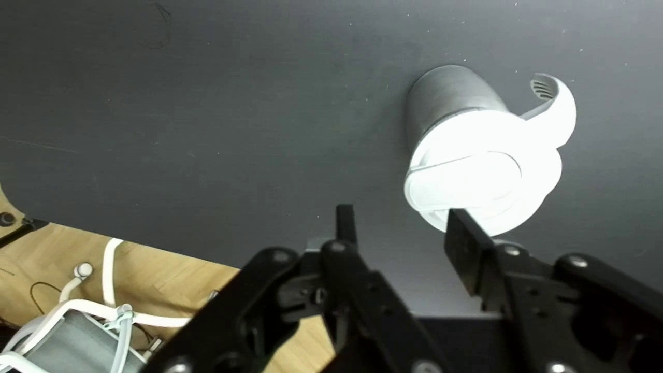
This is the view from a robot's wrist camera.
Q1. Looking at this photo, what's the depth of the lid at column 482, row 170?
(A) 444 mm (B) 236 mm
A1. B

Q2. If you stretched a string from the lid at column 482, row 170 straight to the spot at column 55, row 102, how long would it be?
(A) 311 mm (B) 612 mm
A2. B

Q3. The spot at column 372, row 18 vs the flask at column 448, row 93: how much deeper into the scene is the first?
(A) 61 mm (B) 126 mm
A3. B

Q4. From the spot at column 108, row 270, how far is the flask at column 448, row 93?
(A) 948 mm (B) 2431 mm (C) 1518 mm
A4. C

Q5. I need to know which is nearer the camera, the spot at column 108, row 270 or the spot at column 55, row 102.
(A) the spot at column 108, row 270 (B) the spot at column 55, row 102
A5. B

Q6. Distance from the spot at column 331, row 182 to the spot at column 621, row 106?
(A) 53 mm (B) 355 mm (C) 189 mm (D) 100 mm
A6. B

